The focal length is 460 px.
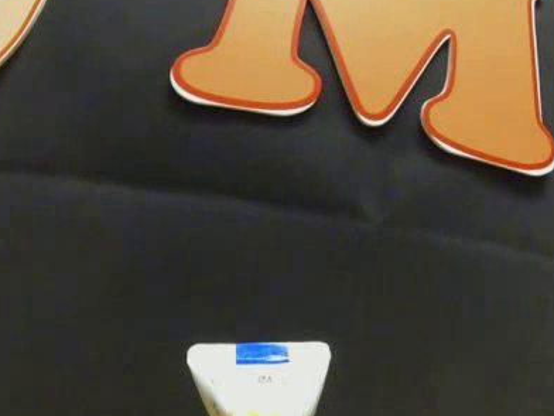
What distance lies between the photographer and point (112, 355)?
0.345 m

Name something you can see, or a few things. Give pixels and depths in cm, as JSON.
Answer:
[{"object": "white toothpaste tube", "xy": [260, 395], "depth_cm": 13.2}]

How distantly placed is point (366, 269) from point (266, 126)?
0.163 m

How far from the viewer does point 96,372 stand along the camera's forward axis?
341 mm

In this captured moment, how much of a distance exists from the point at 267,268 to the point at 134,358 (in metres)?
0.143

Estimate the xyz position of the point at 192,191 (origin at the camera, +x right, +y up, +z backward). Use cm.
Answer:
(-6.9, 1.6, -36.9)

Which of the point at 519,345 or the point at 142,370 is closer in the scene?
the point at 142,370

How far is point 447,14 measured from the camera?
16.64 inches

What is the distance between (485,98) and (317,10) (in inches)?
7.53

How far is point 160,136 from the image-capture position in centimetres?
36.9

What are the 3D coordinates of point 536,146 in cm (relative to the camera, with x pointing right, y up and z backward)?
(27.2, 8.3, -42.0)

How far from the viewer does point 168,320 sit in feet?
1.166

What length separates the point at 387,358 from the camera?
377 millimetres

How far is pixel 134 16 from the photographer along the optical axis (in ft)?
1.235

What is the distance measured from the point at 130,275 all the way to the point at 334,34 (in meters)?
0.307

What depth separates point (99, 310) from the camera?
1.142ft

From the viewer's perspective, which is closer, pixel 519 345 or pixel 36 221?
pixel 36 221
